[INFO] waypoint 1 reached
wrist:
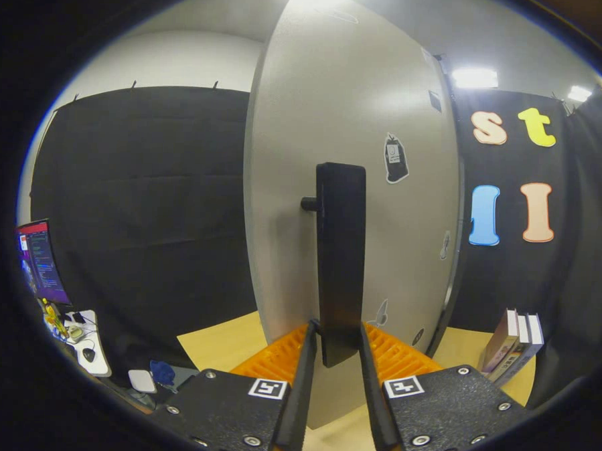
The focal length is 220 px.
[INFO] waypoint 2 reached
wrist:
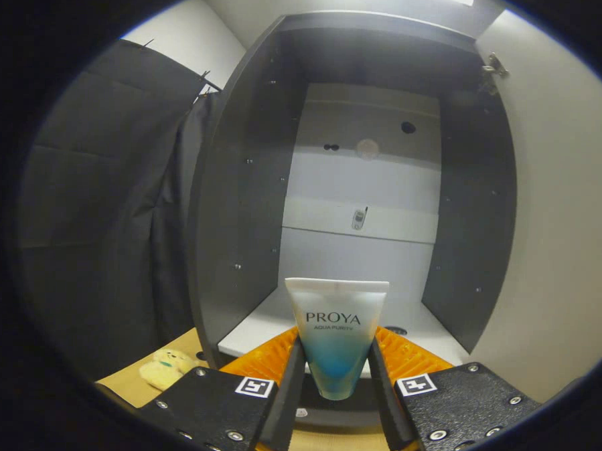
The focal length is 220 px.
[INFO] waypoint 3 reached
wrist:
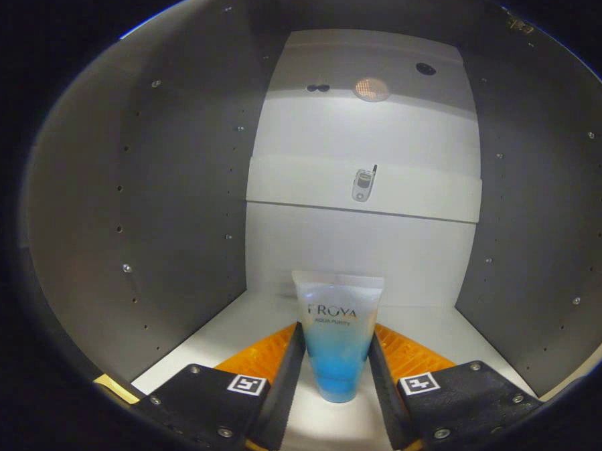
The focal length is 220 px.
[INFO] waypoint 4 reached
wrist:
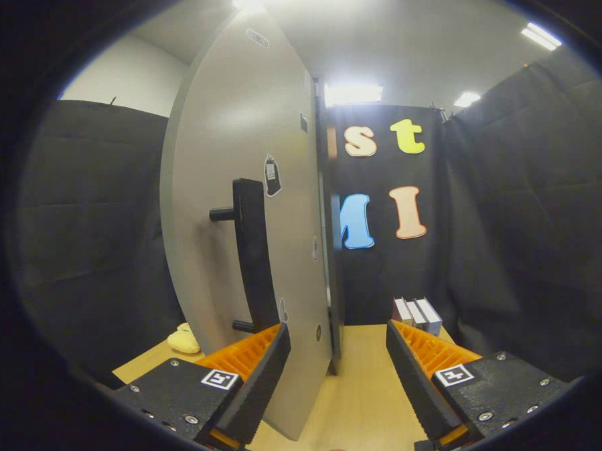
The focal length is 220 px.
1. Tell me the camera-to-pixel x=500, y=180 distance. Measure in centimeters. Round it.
Pixel x=500, y=180 sits about 53 cm away.
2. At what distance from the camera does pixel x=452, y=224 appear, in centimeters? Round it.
It's 78 cm away.
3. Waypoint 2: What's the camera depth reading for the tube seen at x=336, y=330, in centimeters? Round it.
It's about 10 cm away.
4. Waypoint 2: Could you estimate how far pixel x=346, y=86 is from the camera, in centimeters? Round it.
It's roughly 43 cm from the lens.
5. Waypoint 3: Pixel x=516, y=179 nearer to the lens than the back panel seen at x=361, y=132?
yes
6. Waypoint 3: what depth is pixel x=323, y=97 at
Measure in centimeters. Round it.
Its depth is about 27 cm.
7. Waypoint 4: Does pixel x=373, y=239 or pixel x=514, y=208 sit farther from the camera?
Pixel x=373, y=239 lies farther out.
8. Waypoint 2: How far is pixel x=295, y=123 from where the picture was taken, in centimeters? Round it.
Maybe 44 cm.
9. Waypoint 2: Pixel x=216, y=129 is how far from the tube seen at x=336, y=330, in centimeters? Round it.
I get 24 cm.
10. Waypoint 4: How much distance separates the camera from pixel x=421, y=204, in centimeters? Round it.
It's about 84 cm away.
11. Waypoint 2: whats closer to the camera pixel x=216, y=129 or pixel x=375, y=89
That would be pixel x=216, y=129.
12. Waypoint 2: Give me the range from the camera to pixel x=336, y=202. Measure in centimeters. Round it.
Somewhere near 46 cm.
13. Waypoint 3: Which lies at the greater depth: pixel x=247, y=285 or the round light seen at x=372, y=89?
That would be pixel x=247, y=285.
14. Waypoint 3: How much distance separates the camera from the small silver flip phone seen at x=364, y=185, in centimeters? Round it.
The depth is 27 cm.
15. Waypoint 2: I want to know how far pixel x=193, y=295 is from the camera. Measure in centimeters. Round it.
20 cm or so.
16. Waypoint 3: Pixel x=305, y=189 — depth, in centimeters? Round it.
Roughly 29 cm from the viewpoint.
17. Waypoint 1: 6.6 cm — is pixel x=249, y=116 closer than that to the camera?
no
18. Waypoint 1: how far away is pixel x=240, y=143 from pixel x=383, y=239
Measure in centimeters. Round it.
~71 cm
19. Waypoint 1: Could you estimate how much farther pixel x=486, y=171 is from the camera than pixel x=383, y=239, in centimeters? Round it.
40 cm, approximately.
